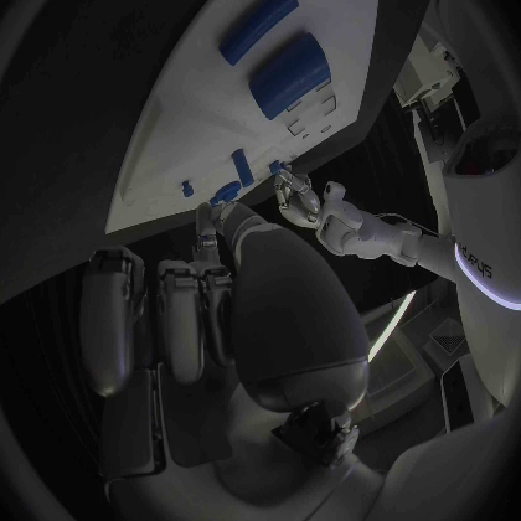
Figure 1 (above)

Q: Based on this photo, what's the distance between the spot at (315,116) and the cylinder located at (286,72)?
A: approx. 11.1 cm
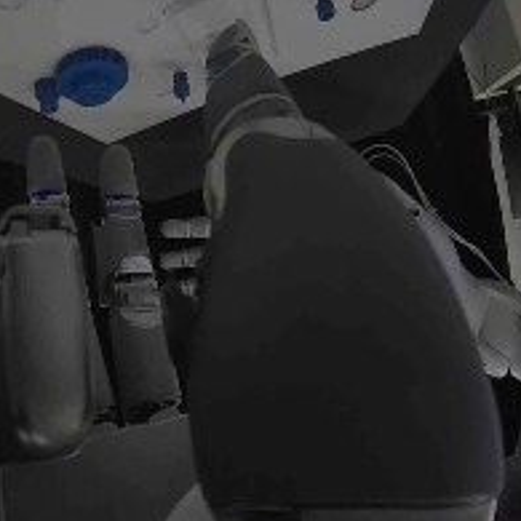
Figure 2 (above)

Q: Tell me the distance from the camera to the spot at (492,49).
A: approx. 132.2 cm
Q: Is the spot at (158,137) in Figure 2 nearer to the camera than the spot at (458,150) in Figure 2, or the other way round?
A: the spot at (158,137) in Figure 2
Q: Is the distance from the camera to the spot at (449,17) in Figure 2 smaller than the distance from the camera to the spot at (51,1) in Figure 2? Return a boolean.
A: false
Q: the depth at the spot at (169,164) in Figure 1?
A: approx. 13.1 cm
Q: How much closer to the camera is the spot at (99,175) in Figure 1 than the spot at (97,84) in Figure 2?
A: 13.7 cm
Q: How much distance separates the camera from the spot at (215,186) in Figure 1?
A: approx. 28.8 cm
